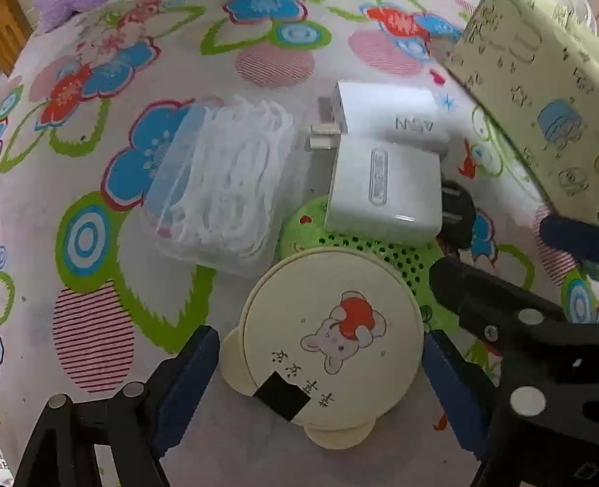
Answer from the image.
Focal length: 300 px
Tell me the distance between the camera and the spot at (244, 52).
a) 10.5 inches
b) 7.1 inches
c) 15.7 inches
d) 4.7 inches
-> b) 7.1 inches
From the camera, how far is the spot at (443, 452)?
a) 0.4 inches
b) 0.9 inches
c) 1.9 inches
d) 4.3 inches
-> d) 4.3 inches
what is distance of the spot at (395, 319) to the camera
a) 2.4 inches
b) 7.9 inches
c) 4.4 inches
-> c) 4.4 inches
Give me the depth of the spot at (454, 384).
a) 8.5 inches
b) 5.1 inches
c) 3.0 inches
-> c) 3.0 inches
